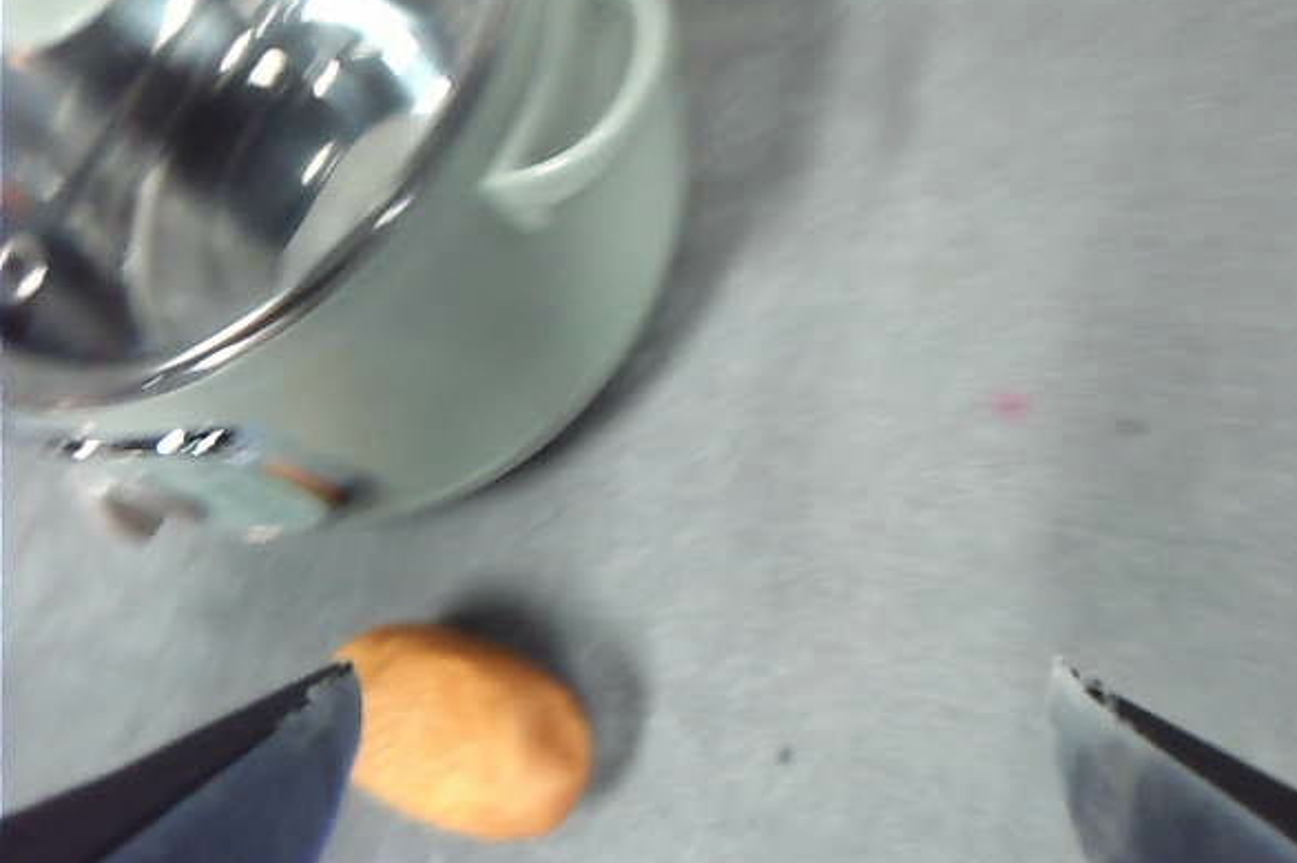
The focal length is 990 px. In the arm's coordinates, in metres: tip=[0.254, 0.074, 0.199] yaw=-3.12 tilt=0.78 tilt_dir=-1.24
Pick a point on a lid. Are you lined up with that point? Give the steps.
Lid: pixel (218, 129)
Going straight down, the gripper lands at: (896, 793)
Offset right in the picture ≈ -0.238 m
Offset up in the picture ≈ 0.244 m
Picture right, in the arm's axes = (cos(yaw), sin(yaw)) = (cos(-3.12), sin(-3.12)) = (-1.000, -0.022)
Picture up, in the arm's axes = (-sin(yaw), cos(yaw)) = (0.022, -1.000)
Move = offset right × picture right + offset up × picture up = -0.238 × (-1.000, -0.022) + 0.244 × (0.022, -1.000) = (0.243, -0.239) m
New position = tip + move = (0.254, 0.074) + (0.243, -0.239) = (0.497, -0.165) m
Distance to move = √(0.243² + (-0.239)²) = 0.341 m
Lined up (within 0.02 m)? 0.341 ≥ 0.02, so no
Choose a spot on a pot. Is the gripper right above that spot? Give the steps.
Pot: pixel (390, 295)
Going straight down, the gripper lands at: (896, 793)
Offset right in the picture ≈ -0.106 m
Offset up in the picture ≈ 0.113 m
Picture right, in the arm's axes = (cos(yaw), sin(yaw)) = (cos(-3.12), sin(-3.12)) = (-1.000, -0.022)
Picture up, in the arm's axes = (-sin(yaw), cos(yaw)) = (0.022, -1.000)
Move = offset right × picture right + offset up × picture up = -0.106 × (-1.000, -0.022) + 0.113 × (0.022, -1.000) = (0.108, -0.111) m
New position = tip + move = (0.254, 0.074) + (0.108, -0.111) = (0.362, -0.037) m
Distance to move = √(0.108² + (-0.111)²) = 0.155 m
Lined up (within 0.02 m)? 0.155 ≥ 0.02, so no
